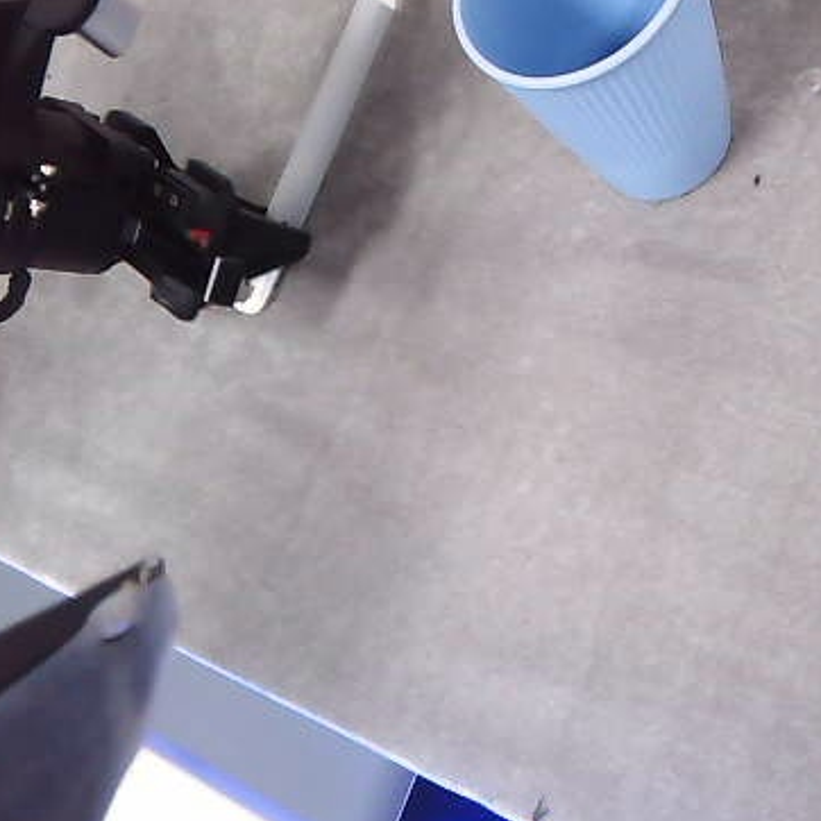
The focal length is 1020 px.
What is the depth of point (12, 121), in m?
0.340
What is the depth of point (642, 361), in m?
0.391
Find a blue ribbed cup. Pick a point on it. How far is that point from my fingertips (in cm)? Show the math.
Where the fingertips would meet: at (534, 586), depth ≈ 13.4 cm
Blue ribbed cup: at (579, 5), depth ≈ 37.5 cm
Ahead = object depth − fingertip depth = 37.5 − 13.4 = 24.1 cm
Right of the fingertips ≈ 1.6 cm
Down from the fingertips ≈ -16.7 cm
Total distance = √(ahead² + right² + down²) = √(24.1² + 1.6² + (-16.7)²) = 29.4 cm
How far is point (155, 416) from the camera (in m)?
0.482
